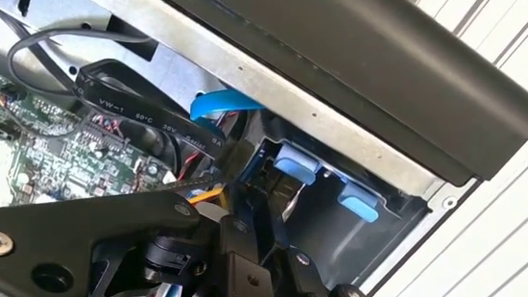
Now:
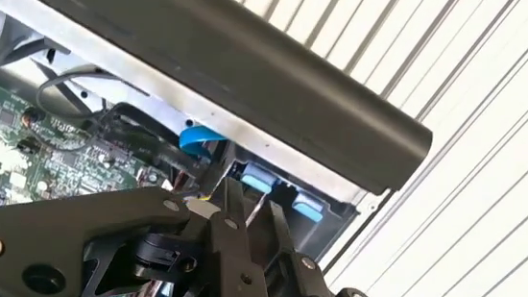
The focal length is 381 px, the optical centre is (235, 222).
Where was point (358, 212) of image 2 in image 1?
[429, 210]
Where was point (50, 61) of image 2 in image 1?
[23, 14]
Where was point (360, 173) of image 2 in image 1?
[439, 156]
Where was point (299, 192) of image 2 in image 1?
[346, 183]
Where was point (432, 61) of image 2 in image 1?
[483, 34]
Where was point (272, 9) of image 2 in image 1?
out of view
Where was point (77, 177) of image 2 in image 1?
[64, 168]
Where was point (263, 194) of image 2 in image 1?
[301, 186]
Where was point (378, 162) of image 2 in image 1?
[465, 141]
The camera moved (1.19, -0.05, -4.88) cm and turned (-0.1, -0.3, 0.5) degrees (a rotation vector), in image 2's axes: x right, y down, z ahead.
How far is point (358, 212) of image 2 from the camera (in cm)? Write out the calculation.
Match in image 1: (429, 210)
Lens distortion: small
With the camera's turn undone = (429, 210) rotated by (0.1, 0.3, -0.5) degrees = (431, 208)
Shift in x = 431 - 358 = 73 px
Pixels from centre = 431 - 235 = 196 px
Depth = (focal length × move right - pixels from centre × move ahead) / shift = (381 × 1.19 - 196 × (-4.88)) / 73 = (453.39 - (-956.48)) / 73 = 1409.87 / 73 = 19.3 cm
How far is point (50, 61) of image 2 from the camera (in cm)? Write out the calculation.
Match in image 1: (23, 14)
Lens distortion: small
With the camera's turn undone = (23, 14) rotated by (0.1, 0.3, -0.5) degrees = (24, 16)
Shift in y = 16 - 61 = -45 px
Pixels from centre = 16 - 222 = -206 px
Depth = (focal length × move down - pixels from centre × move ahead) / shift = (381 × (-0.05) - (-206) × (-4.88)) / (-45) = (-19.05 - 1005.28) / (-45) = -1024.33 / (-45) = 22.8 cm
